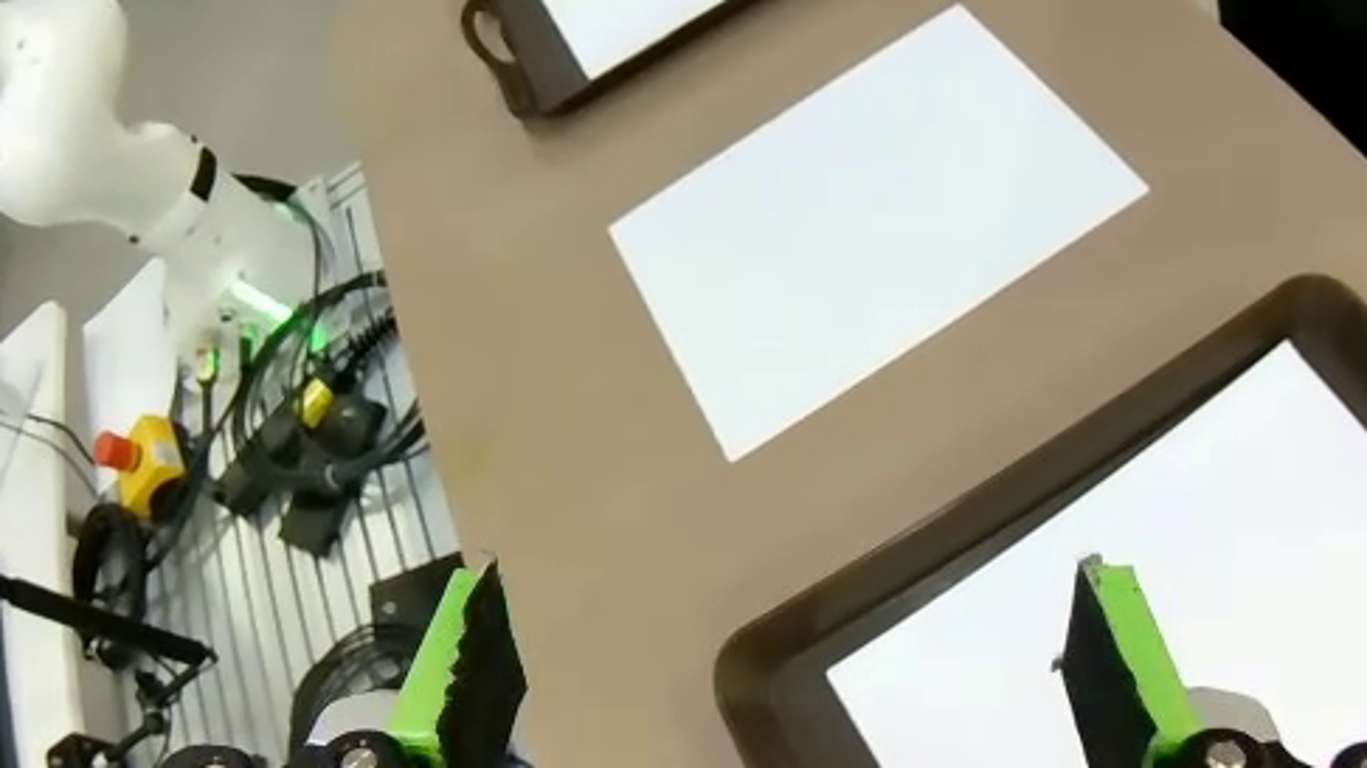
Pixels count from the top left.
**Question:** Length of the white sheet at pixel (929, 175) (longest side)?
(a) 94 mm
(b) 294 mm
(c) 166 mm
(d) 53 mm
**Answer:** b

**Question:** Next, the distance between the tray at pixel (510, 32) and the white sheet at pixel (929, 175).
(a) 604 mm
(b) 421 mm
**Answer:** b

**Question:** Which one is farther, camera-wise: the white sheet at pixel (929, 175) or the tray at pixel (510, 32)?
(a) the white sheet
(b) the tray
**Answer:** b

